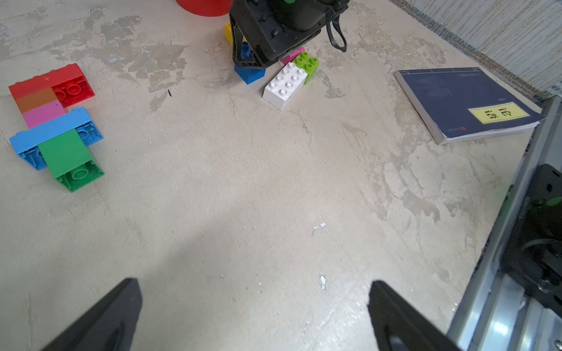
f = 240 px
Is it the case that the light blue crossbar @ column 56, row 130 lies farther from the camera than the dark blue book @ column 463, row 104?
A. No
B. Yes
A
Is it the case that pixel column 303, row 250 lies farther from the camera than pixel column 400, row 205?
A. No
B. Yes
A
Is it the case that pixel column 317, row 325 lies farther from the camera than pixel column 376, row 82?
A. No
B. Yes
A
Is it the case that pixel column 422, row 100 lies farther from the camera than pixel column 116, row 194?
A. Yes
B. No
A
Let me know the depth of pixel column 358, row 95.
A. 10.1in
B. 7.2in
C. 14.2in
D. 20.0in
C
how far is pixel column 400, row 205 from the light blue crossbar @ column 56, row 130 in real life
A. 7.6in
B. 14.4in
B
